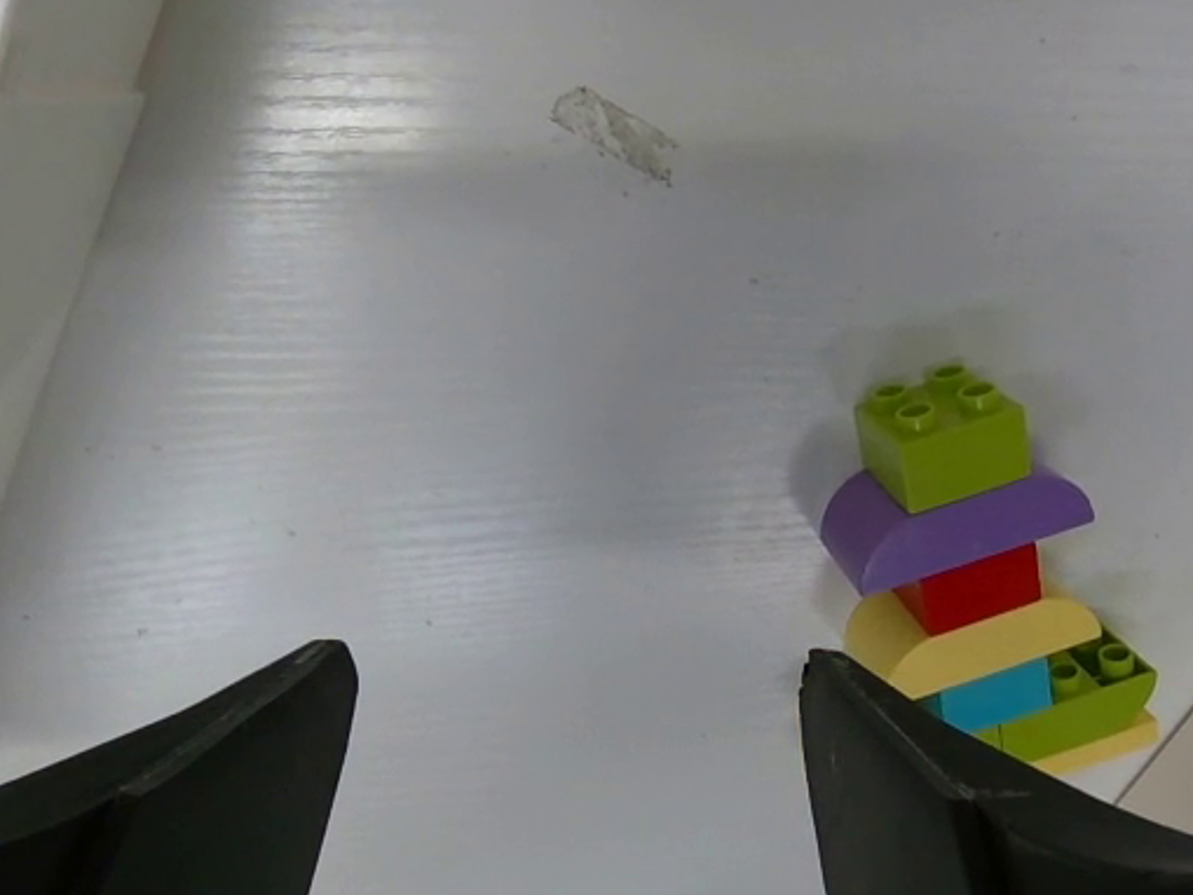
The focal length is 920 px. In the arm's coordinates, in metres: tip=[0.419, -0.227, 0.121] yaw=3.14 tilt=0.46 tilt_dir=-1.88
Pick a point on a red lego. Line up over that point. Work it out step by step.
Red lego: at (994, 584)
Spot straight below the gripper: (524, 456)
Gap right in the image ~ 0.121 m
Gap up in the image ~ -0.030 m
Image right, in the arm's axes = (cos(yaw), sin(yaw)) = (cos(3.14), sin(3.14)) = (-1.000, 0.002)
Image up, in the arm's axes = (-sin(yaw), cos(yaw)) = (-0.002, -1.000)
Move = gap right * image right + gap up * image up = 0.121 * (-1.000, 0.002) + (-0.030) * (-0.002, -1.000) = (-0.121, 0.030) m
Goal = tip + move = (0.419, -0.227) + (-0.121, 0.030) = (0.298, -0.197) m
Distance to move = sqrt((-0.121)**2 + 0.030**2) = 0.125 m
Lined up to begin with (within 0.02 m)? 0.125 >= 0.02, so no
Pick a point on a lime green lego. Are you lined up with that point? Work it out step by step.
Lime green lego: at (943, 439)
Spot straight below the gripper: (524, 456)
Gap right in the image ~ 0.099 m
Gap up in the image ~ 0.011 m
Image right, in the arm's axes = (cos(yaw), sin(yaw)) = (cos(3.14), sin(3.14)) = (-1.000, 0.002)
Image up, in the arm's axes = (-sin(yaw), cos(yaw)) = (-0.002, -1.000)
Move = gap right * image right + gap up * image up = 0.099 * (-1.000, 0.002) + 0.011 * (-0.002, -1.000) = (-0.099, -0.011) m
Goal = tip + move = (0.419, -0.227) + (-0.099, -0.011) = (0.320, -0.238) m
Distance to move = sqrt((-0.099)**2 + (-0.011)**2) = 0.100 m
Lined up (within 0.02 m)? 0.100 >= 0.02, so no
